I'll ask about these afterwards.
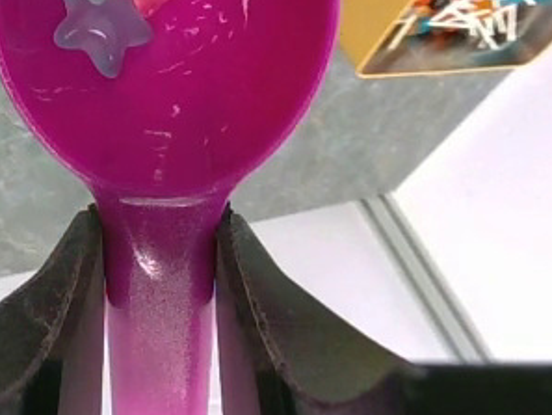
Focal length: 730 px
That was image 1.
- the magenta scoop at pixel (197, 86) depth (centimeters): 11.5
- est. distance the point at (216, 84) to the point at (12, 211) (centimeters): 41.8
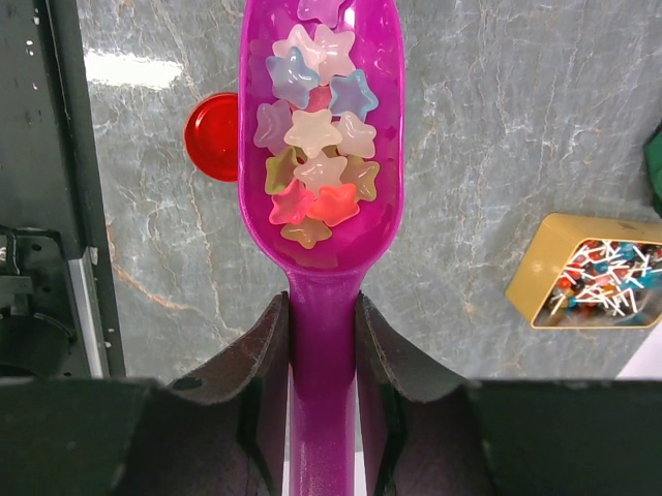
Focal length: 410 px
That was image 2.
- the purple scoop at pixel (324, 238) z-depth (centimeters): 13.3
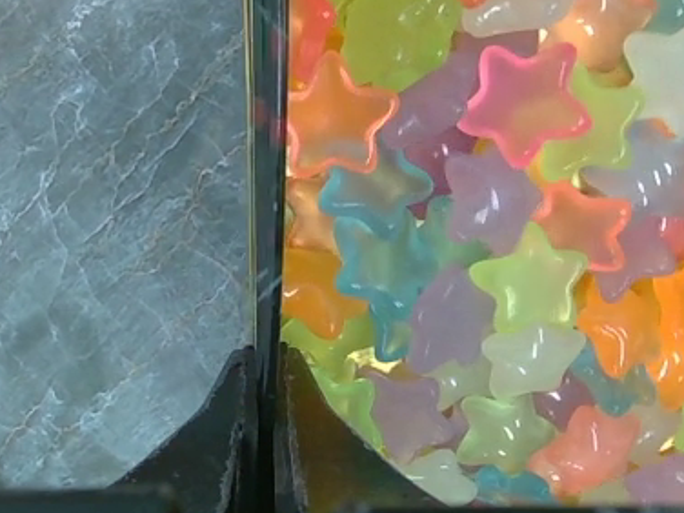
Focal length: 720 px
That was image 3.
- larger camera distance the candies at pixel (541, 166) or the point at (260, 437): candies at pixel (541, 166)
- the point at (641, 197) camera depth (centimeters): 16.3
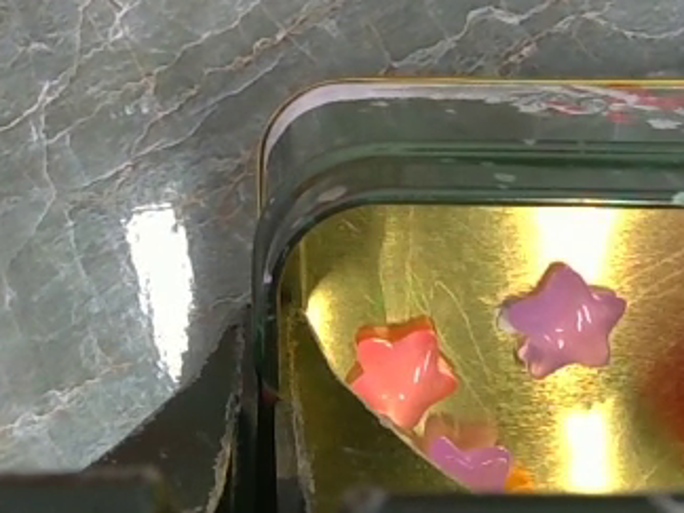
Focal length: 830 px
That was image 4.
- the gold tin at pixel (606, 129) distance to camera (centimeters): 12.6
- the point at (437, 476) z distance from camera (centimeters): 8.1
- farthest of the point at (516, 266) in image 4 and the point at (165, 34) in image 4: point at (165, 34) in image 4
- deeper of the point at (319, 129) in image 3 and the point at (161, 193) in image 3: point at (161, 193) in image 3
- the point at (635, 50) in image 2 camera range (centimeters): 33.7
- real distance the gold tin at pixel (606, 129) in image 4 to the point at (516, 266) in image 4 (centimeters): 4.0
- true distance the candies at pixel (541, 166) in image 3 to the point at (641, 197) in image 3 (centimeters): 2.4
